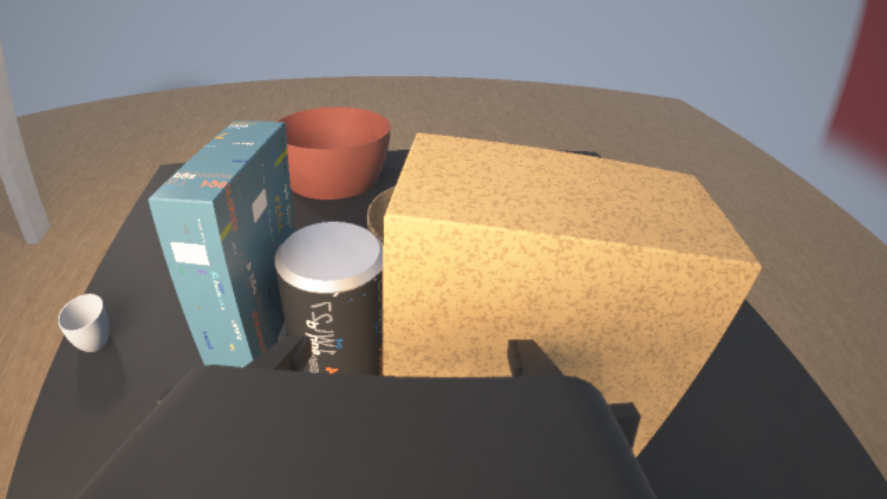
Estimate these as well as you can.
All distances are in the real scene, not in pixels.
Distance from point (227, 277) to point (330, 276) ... 0.06 meters
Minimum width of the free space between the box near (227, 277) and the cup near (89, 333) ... 0.14 meters
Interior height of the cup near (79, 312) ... 0.03 meters
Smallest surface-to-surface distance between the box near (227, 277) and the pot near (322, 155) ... 0.20 meters
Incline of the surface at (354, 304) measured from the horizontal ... 90 degrees
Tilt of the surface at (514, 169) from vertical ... 90 degrees
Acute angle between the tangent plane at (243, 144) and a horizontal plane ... 0 degrees
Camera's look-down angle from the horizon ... 36 degrees
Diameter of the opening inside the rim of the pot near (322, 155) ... 0.15 meters
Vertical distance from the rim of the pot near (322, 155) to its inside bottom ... 0.07 meters
